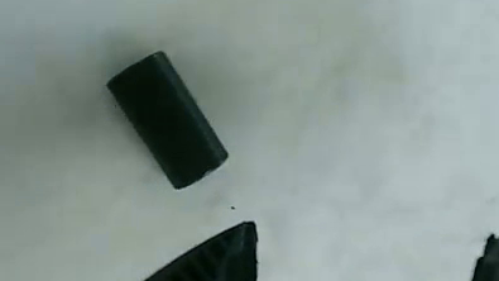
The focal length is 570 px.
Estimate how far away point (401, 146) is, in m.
0.191
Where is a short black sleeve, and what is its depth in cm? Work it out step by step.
Pixel: (167, 122)
Edges: (133, 65), (204, 176)
Size in pixels = √((204 - 133)² + (176 - 65)²) = 132 px
Real size ≈ 3.5 cm
Distance from the camera = focal length × real size / size in pixels = 570 × 3.5 / 132 = 15.1 cm
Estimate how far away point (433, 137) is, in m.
0.195
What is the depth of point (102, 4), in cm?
15.7
